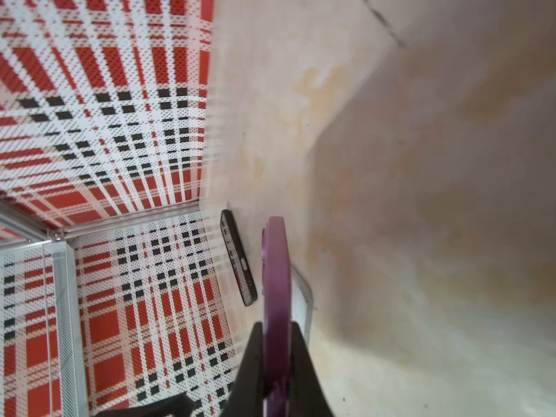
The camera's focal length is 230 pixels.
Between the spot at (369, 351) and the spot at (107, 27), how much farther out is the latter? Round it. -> 0.17 metres
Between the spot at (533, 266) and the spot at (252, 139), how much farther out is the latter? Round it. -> 0.18 metres
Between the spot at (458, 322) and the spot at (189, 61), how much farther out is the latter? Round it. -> 0.31 metres
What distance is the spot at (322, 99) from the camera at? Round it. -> 0.14 metres
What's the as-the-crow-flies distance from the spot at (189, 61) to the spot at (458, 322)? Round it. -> 0.48 metres
